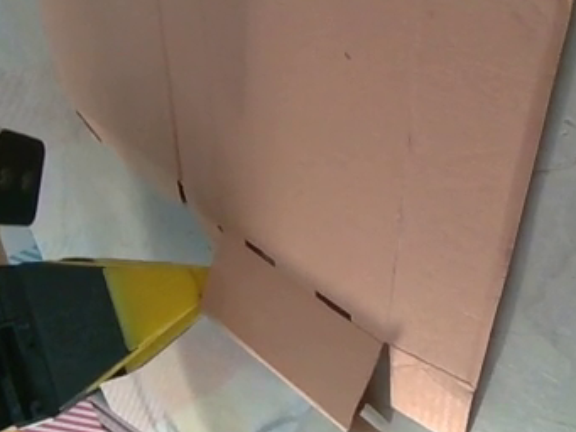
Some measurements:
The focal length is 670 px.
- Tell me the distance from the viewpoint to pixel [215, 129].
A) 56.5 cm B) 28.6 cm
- B) 28.6 cm
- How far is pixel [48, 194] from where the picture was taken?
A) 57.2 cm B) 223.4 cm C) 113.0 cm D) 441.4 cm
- A) 57.2 cm
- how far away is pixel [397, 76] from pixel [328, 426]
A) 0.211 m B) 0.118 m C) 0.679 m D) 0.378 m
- A) 0.211 m
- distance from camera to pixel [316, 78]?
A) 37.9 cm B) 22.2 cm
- B) 22.2 cm
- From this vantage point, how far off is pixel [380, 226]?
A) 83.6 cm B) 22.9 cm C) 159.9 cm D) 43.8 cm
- B) 22.9 cm
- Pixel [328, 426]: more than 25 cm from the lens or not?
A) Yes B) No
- A) Yes
